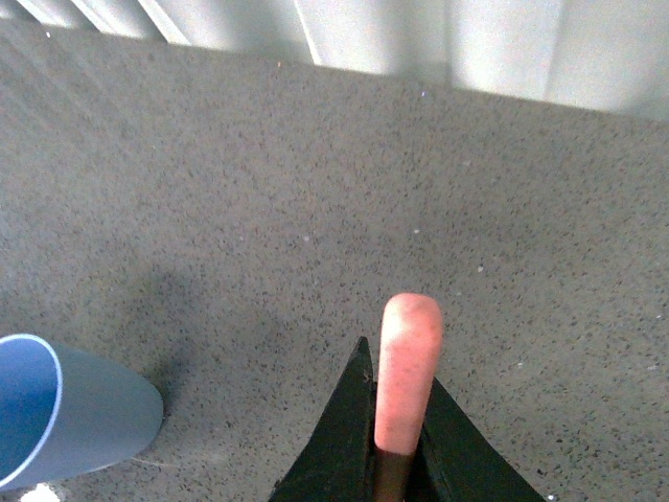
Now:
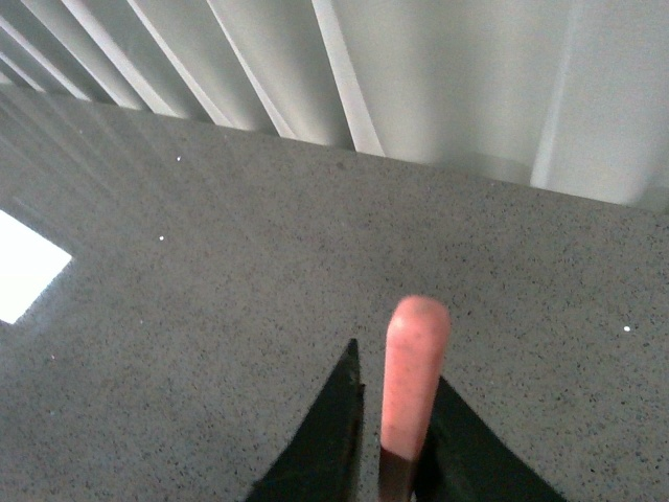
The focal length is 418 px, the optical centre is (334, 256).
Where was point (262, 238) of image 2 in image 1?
[70, 131]
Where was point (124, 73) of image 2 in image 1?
out of view
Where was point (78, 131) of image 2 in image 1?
out of view
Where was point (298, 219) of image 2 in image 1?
[104, 110]
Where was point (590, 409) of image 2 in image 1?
[304, 252]
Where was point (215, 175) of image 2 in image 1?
[34, 72]
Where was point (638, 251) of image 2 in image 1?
[375, 119]
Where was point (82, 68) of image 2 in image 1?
out of view
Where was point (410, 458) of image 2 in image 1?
on the gripper
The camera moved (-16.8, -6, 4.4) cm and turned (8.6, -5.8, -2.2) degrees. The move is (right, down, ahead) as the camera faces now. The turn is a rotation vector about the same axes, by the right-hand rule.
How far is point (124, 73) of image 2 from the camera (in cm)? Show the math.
Match in image 1: out of view, so can't triangulate
Depth by eye ~ 65.8 cm
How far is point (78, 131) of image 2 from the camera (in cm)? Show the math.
Match in image 1: out of view, so can't triangulate
Depth by eye ~ 79.8 cm
